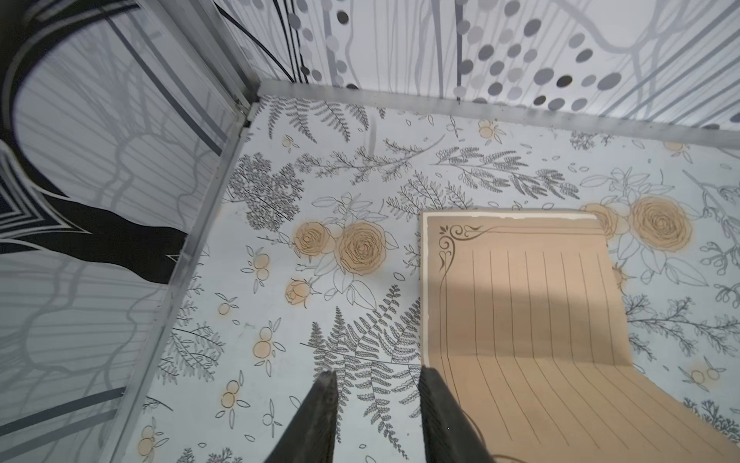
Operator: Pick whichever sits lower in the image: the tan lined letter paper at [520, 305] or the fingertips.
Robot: the fingertips
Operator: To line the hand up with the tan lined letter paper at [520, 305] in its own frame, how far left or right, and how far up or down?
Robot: right by 105 millimetres, then down by 41 millimetres
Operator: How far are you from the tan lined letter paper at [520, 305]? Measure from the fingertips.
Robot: 140 millimetres
